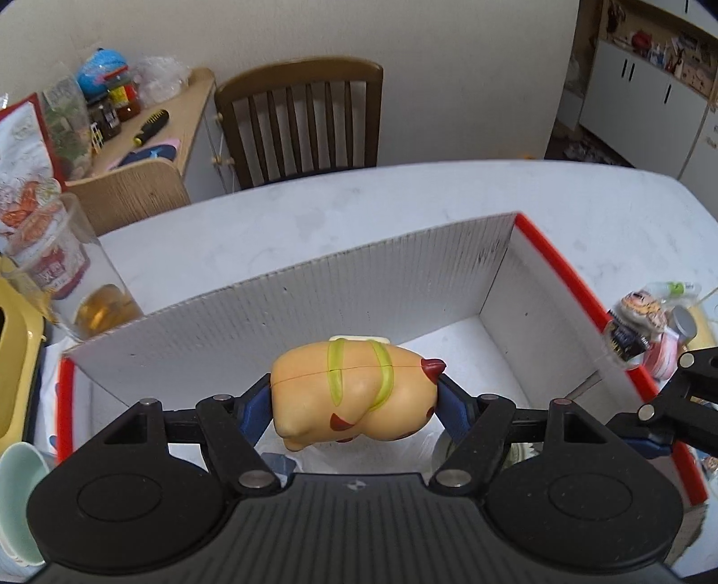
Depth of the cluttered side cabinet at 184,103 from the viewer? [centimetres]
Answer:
58 centimetres
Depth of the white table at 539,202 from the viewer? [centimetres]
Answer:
36 centimetres
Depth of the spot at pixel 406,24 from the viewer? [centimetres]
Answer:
73 centimetres
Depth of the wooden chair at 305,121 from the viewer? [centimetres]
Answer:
88 centimetres
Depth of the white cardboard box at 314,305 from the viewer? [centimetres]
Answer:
18 centimetres
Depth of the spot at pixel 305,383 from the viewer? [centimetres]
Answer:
12 centimetres
